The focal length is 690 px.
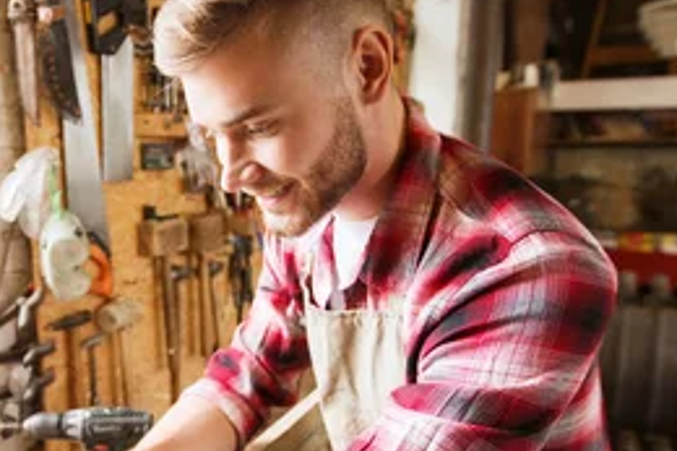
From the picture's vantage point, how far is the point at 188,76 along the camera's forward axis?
848mm

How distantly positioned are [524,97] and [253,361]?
195 inches

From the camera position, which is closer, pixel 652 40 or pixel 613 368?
pixel 613 368

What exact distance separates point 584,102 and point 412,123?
6.17 m

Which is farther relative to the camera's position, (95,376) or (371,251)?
(95,376)

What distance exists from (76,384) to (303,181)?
974mm

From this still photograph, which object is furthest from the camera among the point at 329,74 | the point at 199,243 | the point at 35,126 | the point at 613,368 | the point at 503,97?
the point at 503,97

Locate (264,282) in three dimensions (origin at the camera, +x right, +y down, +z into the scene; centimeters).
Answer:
(-14, 11, 125)

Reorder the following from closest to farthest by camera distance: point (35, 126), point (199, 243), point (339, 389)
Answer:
point (339, 389) → point (35, 126) → point (199, 243)

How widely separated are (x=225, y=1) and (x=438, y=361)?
469 mm

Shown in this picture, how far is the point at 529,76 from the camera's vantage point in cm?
587

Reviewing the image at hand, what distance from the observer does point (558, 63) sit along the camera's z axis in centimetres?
714

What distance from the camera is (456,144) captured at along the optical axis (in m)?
1.01

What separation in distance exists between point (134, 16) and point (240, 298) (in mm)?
958

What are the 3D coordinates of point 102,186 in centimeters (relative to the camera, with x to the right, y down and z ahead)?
(-57, -9, 159)

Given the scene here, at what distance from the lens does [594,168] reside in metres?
7.39

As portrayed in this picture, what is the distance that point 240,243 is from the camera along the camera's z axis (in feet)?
7.16

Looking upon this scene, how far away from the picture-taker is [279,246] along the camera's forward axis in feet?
3.94

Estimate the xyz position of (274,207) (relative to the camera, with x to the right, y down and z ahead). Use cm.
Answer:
(-9, -2, 93)

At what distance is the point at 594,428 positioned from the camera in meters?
0.96

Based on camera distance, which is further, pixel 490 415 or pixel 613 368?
pixel 613 368

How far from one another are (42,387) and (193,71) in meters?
0.91

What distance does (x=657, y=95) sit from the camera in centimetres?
648
